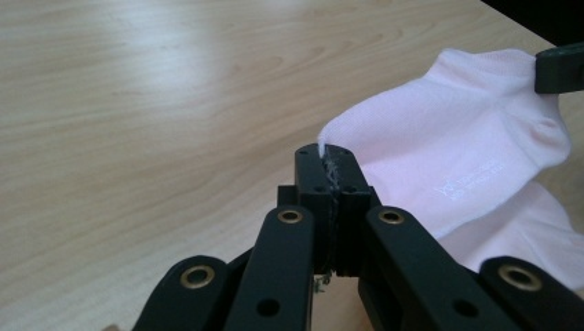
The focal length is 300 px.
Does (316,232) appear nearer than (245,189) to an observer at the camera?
Yes

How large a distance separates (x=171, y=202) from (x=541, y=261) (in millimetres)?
228

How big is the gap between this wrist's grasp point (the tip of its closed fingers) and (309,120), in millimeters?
124

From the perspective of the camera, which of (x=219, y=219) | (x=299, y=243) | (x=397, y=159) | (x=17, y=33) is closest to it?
(x=299, y=243)

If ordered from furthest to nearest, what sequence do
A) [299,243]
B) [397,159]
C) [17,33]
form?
[17,33]
[397,159]
[299,243]

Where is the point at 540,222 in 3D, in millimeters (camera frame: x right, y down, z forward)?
(169, 39, 200)

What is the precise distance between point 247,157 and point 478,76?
14.4cm

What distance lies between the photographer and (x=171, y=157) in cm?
18.7

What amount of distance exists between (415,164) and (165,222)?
0.13 metres

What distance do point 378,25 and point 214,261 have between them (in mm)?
363

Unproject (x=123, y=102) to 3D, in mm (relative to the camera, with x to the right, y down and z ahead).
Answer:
(-117, -43, 207)

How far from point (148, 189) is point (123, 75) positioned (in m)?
0.11

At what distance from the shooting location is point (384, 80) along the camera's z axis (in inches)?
11.12

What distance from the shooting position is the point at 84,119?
192 millimetres

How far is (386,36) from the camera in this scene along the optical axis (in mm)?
337

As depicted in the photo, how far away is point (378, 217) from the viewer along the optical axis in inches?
2.90

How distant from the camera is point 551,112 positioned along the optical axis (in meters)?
0.17

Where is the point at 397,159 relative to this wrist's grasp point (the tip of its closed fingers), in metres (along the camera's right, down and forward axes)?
(0.038, -0.009, 0.023)

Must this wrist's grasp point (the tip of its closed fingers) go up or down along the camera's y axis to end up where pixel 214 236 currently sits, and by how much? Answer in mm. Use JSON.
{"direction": "down", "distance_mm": 32}

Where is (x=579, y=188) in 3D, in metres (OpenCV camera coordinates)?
(0.234, 0.019, 0.240)

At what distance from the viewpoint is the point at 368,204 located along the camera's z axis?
0.08 metres

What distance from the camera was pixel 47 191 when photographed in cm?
15.9

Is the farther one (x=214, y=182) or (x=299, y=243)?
(x=214, y=182)

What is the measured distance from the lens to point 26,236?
14.4 cm

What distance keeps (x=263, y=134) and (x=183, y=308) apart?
168 millimetres

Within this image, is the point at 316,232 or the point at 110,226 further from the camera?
the point at 110,226

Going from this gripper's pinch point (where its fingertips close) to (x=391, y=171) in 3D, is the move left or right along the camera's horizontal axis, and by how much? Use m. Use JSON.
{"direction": "right", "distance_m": 0.034}
